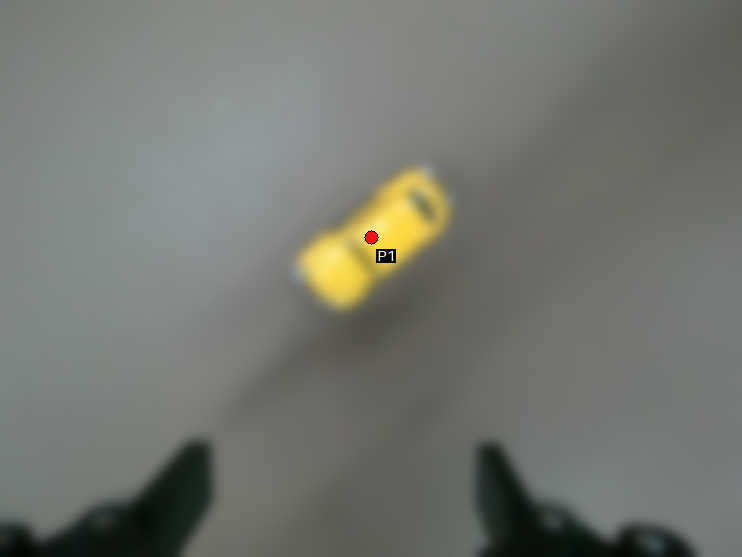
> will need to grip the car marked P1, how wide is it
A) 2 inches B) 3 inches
A) 2 inches
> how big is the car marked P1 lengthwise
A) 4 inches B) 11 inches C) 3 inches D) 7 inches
A) 4 inches
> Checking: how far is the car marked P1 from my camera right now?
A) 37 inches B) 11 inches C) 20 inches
B) 11 inches
